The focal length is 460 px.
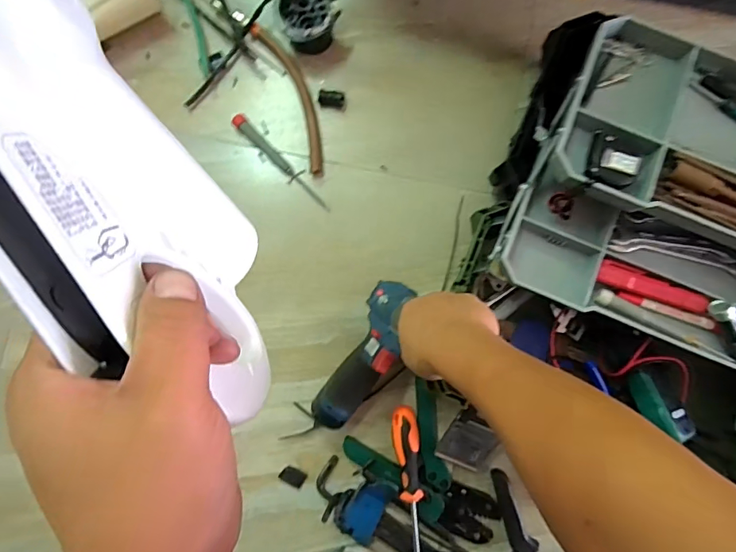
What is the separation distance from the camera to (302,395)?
0.61 metres

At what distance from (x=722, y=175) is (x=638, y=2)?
37.3 cm

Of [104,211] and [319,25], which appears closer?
[104,211]

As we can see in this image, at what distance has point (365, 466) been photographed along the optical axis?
58.4 cm

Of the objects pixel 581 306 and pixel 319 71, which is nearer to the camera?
pixel 581 306

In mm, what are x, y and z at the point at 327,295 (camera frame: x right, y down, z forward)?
(-53, 24, 619)

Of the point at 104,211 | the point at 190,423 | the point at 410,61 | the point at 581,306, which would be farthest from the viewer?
the point at 410,61

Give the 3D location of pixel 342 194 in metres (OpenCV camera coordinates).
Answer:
(-0.034, -0.111, 0.619)

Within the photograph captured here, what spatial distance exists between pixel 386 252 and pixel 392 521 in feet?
1.11

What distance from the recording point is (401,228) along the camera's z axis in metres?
0.62

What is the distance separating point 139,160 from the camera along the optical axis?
0.20 metres

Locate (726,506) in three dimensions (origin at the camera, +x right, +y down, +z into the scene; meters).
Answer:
(0.136, 0.087, 0.174)

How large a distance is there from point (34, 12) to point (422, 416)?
0.55 meters

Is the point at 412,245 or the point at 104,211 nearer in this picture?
the point at 104,211

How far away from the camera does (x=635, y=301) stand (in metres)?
0.47

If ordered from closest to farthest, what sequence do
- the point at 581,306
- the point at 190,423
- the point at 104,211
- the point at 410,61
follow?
1. the point at 190,423
2. the point at 104,211
3. the point at 581,306
4. the point at 410,61

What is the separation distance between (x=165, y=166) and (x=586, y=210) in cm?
42.2

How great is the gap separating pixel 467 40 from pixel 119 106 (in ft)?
1.88

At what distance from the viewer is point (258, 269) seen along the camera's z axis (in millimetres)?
610

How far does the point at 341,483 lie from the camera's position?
0.60 metres

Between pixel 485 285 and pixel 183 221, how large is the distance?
1.416 ft

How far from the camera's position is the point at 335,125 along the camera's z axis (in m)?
0.62

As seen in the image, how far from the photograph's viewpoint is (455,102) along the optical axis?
2.015 feet
